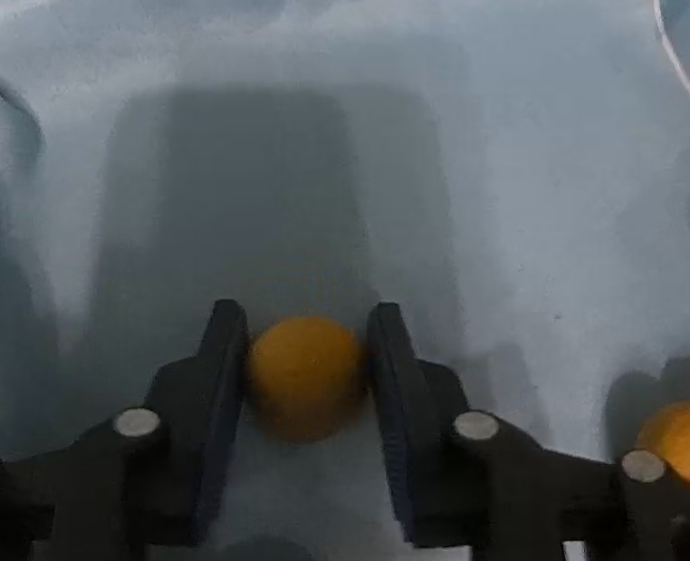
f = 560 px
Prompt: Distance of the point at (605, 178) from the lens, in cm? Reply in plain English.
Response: 15 centimetres from the camera.

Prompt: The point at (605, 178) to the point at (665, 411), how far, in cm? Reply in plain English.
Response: roughly 7 centimetres

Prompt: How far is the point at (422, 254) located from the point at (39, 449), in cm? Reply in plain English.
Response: About 10 centimetres apart.

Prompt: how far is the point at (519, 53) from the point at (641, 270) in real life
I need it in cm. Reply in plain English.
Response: approx 8 centimetres

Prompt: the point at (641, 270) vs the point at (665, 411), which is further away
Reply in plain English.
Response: The point at (641, 270), I'd say.

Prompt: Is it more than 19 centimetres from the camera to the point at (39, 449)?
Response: no

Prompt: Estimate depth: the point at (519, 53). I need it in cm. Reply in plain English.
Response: The point at (519, 53) sits about 16 centimetres away.

